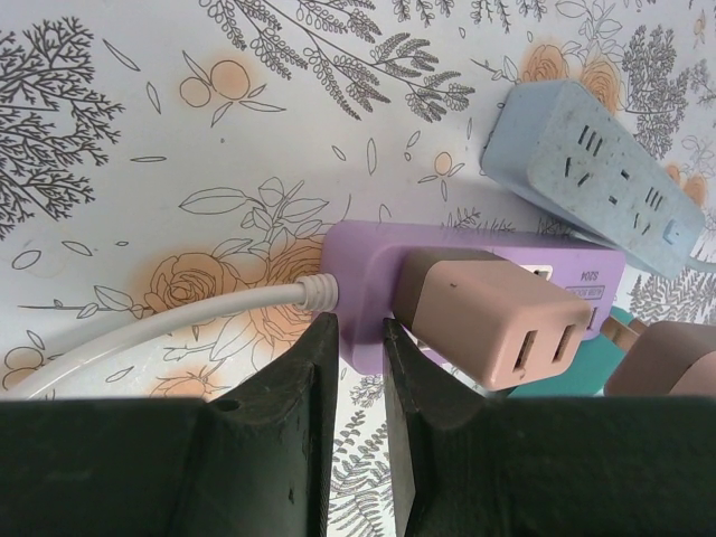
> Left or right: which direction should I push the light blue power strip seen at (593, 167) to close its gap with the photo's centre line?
left
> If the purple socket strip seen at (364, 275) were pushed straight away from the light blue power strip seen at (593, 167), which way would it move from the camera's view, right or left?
left
